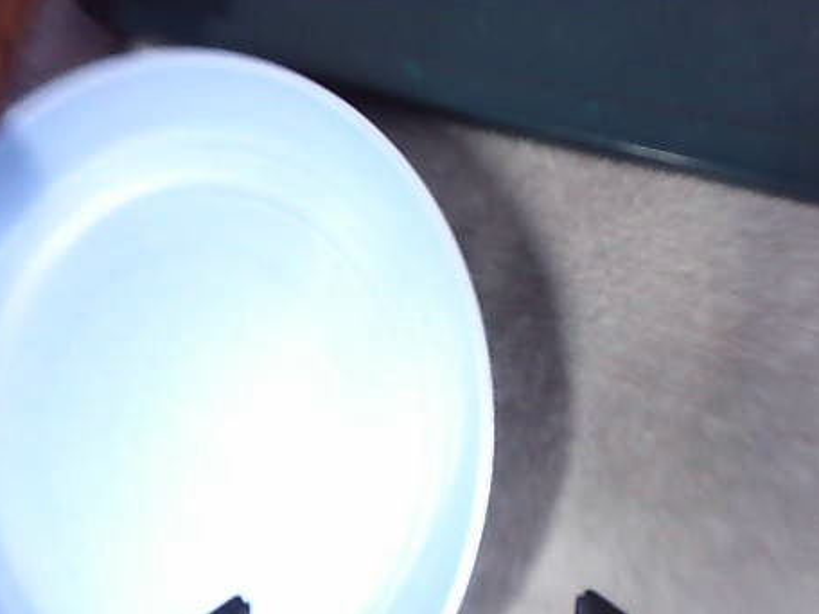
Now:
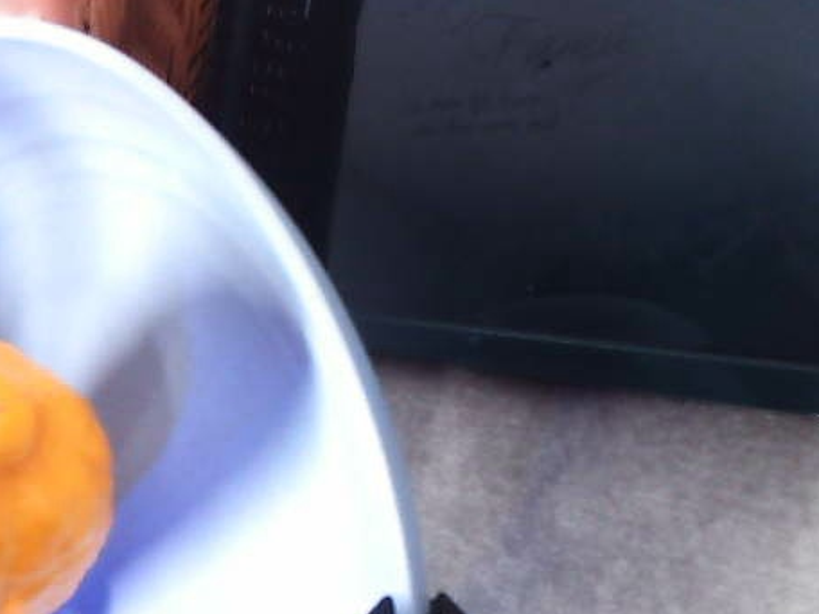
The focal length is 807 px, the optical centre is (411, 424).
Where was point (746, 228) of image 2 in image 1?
out of view
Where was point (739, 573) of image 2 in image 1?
[638, 334]
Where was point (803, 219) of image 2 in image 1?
out of view
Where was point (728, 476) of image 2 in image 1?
[646, 241]
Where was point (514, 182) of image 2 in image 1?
out of view
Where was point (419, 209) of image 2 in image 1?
out of view
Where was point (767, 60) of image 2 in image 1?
out of view
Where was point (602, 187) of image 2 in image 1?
out of view
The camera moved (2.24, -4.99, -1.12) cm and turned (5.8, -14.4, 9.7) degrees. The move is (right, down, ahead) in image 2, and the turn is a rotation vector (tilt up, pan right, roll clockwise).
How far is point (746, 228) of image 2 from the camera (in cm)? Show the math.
Match in image 1: out of view, so can't triangulate
Depth by eye ≈ 18.7 cm
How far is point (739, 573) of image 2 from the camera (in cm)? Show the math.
Match in image 1: (638, 334)
Lens distortion: small
Corrected for the turn = (638, 334) rotated by (-5.8, 14.4, -9.7) degrees = (861, 352)
Parallax in y = 352 - 573 = -221 px
Pixels from centre = 352 - 424 = -72 px
Depth = (focal length · move down - pixels from centre · move ahead) / parallax = (807 · (-4.99) - (-72) · (-1.12)) / (-221) = (-4026.93 - 80.64) / (-221) = -4107.57 / (-221) = 18.6 cm
